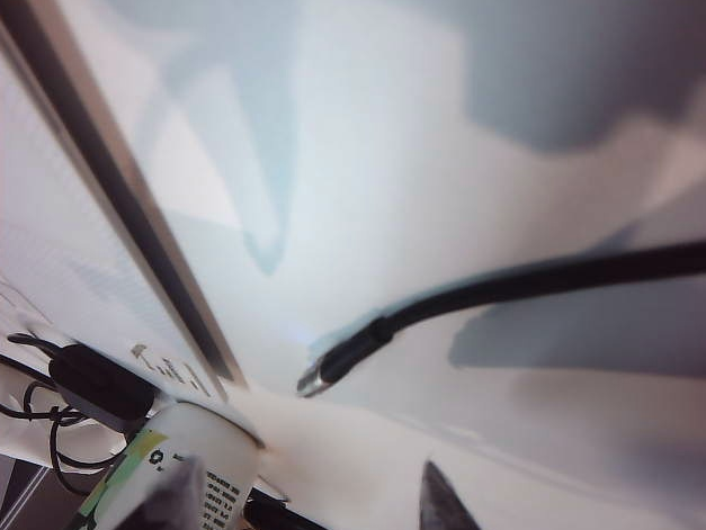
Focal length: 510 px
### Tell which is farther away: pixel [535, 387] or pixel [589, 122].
Pixel [535, 387].

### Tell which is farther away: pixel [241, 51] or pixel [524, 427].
Pixel [524, 427].

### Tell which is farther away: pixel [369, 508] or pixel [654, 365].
Pixel [369, 508].

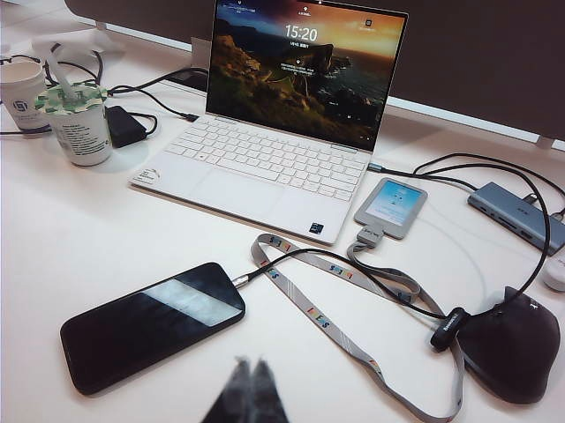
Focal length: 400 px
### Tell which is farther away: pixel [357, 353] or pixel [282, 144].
Pixel [282, 144].

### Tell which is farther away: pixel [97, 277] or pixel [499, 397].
Pixel [97, 277].

